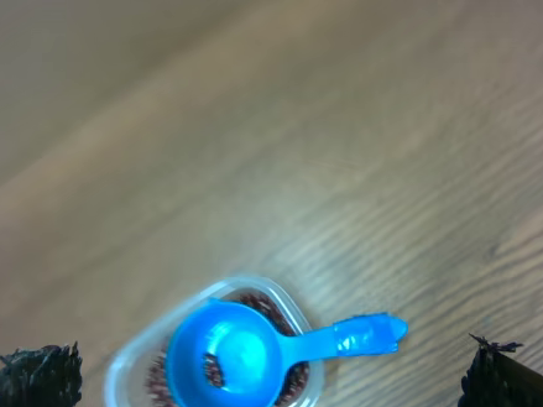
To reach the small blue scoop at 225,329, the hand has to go left.
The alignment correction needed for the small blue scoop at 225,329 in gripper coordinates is 0.043 m left and 0.149 m down.
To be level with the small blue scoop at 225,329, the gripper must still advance 0.193 m.
